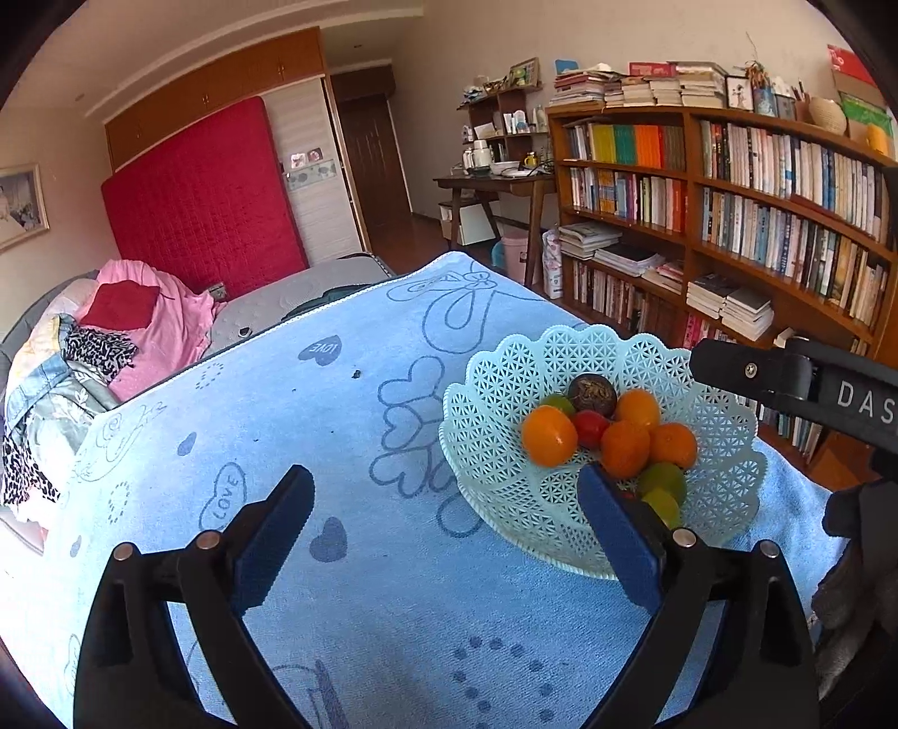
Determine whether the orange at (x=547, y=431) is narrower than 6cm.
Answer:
yep
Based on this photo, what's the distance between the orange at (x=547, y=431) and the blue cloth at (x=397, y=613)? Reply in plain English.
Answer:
Roughly 14.8cm in a straight line.
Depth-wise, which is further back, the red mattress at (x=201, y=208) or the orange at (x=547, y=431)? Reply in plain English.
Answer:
The red mattress.
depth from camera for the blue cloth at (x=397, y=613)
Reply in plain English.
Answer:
16.9cm from the camera.
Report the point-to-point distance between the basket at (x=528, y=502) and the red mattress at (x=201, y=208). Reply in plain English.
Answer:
About 324.2cm.
